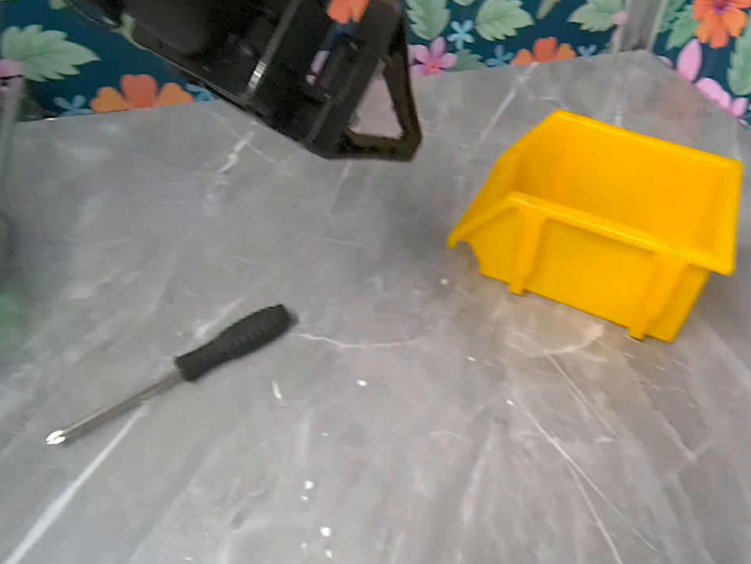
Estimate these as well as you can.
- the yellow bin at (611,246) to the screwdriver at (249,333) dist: 24 centimeters
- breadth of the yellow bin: 13 centimeters
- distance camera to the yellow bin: 34 centimeters
